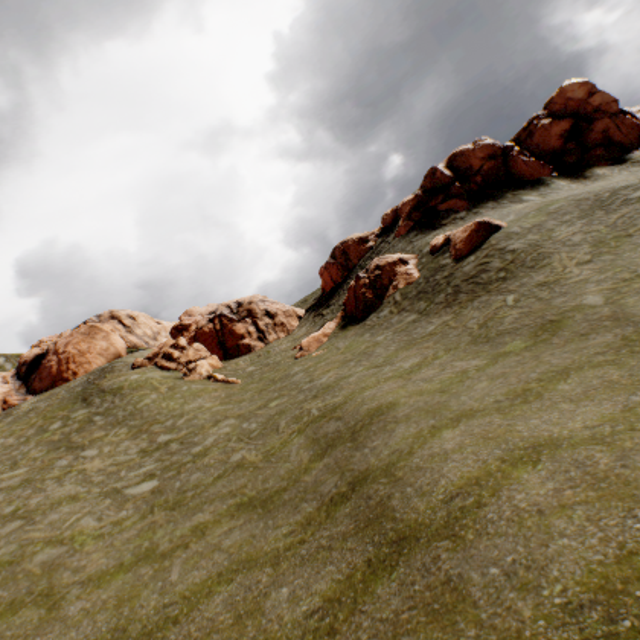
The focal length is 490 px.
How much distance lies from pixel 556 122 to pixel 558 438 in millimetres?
38327

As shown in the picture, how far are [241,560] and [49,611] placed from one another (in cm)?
560

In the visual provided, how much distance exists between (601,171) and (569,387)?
2832 centimetres

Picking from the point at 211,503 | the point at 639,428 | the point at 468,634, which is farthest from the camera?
the point at 211,503

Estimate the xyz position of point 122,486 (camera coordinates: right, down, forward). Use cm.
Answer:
(-805, 670, 1969)

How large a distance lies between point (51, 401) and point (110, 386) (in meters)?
6.42

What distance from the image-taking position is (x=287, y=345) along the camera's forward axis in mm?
38979

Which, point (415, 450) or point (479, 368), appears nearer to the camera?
point (415, 450)

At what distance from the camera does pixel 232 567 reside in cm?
1135

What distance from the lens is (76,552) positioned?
50.4 feet

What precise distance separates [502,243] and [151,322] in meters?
60.4

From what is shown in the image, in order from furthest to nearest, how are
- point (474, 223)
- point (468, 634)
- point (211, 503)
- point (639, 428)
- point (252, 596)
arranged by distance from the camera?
1. point (474, 223)
2. point (211, 503)
3. point (252, 596)
4. point (639, 428)
5. point (468, 634)

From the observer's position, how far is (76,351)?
144 feet

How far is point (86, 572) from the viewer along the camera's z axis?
46.0 ft

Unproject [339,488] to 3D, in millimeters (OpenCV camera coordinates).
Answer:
(402, 4032, 12157)

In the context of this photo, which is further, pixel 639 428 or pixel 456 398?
pixel 456 398

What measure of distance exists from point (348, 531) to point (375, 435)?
12.3ft

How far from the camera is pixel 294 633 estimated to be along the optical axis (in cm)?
828

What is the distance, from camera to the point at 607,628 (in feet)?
18.6

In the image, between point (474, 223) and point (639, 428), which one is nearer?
point (639, 428)

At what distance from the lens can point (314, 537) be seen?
35.2ft

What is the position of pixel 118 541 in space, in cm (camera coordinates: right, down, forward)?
(-642, 695, 1546)

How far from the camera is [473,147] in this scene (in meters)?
36.4
